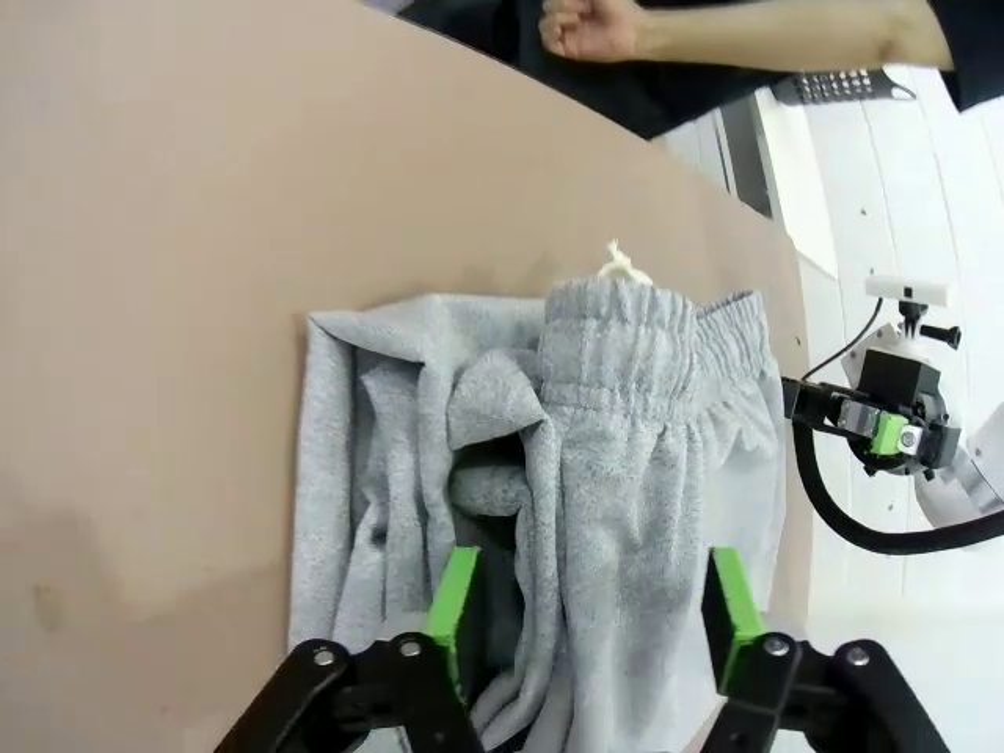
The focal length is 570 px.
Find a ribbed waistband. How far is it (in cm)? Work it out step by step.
Position in the image: (629, 345)
Endpoints: (649, 414), (661, 291)
Size in pixels = √((661 − 649)² + (414 − 291)²) = 124 px
Actual size ≈ 3.5 cm
Depth = focal length × actual size ÷ size in pixels = 570 × 3.5 ÷ 124 = 16.1 cm
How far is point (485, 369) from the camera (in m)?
0.16
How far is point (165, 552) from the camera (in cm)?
12.4
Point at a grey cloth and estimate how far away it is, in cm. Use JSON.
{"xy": [601, 419], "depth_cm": 15.1}
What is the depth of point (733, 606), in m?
0.11
